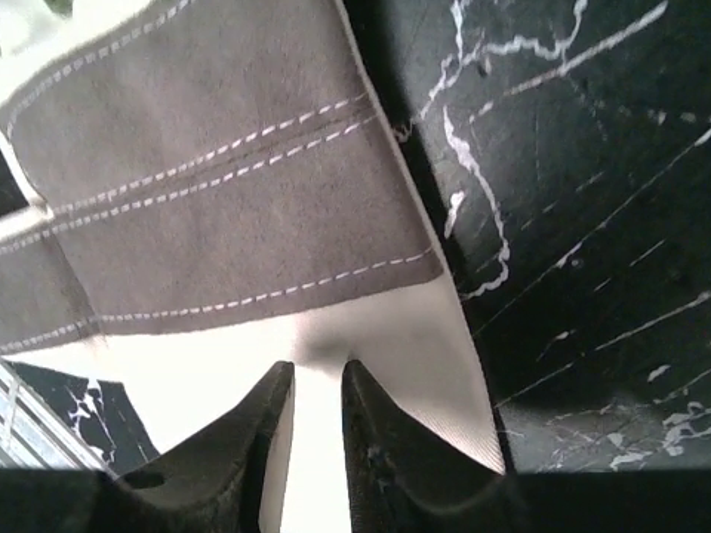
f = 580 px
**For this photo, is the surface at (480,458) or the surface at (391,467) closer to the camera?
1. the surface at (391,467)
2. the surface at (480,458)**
1. the surface at (391,467)

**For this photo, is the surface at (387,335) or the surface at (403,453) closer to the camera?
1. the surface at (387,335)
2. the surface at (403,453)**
2. the surface at (403,453)

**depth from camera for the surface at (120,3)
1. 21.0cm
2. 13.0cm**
2. 13.0cm

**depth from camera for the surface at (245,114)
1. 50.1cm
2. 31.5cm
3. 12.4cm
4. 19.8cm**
3. 12.4cm

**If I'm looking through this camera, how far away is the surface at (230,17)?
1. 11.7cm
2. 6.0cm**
1. 11.7cm

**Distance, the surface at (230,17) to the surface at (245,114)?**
1.9cm

